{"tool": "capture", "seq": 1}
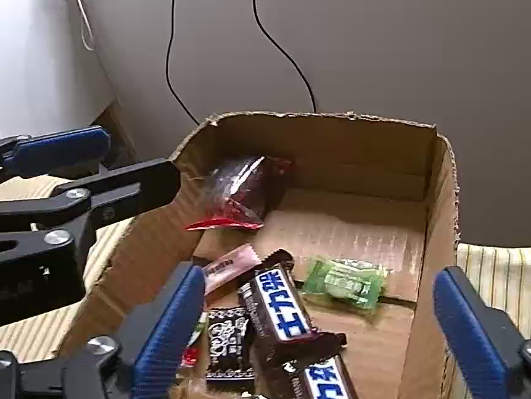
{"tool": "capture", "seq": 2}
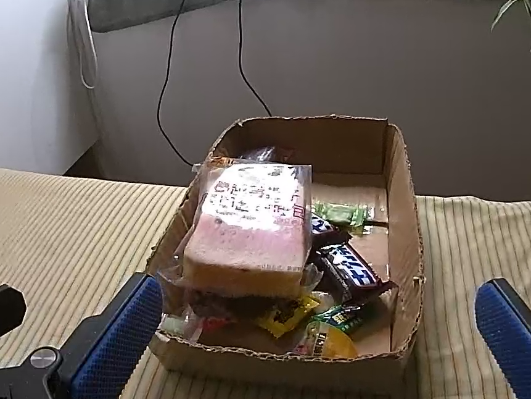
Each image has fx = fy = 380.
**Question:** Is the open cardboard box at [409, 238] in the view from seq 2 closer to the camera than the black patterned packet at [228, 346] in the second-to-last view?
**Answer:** No.

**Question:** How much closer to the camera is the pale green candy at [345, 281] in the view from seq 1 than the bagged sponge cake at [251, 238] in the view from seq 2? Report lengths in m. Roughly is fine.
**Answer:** 0.03 metres.

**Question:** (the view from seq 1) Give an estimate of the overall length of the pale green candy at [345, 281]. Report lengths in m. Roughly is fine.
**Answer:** 0.05 metres.

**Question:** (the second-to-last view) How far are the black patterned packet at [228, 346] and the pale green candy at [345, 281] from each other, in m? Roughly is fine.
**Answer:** 0.08 metres.

